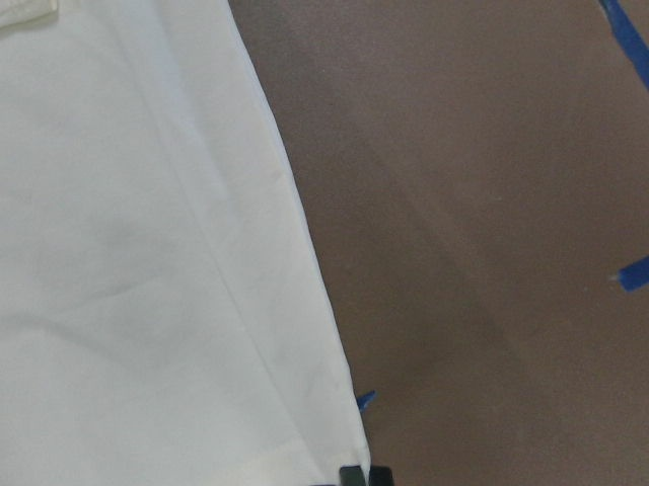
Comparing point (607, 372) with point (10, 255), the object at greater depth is point (10, 255).
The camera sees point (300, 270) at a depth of 209mm.
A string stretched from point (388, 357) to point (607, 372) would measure 93mm.
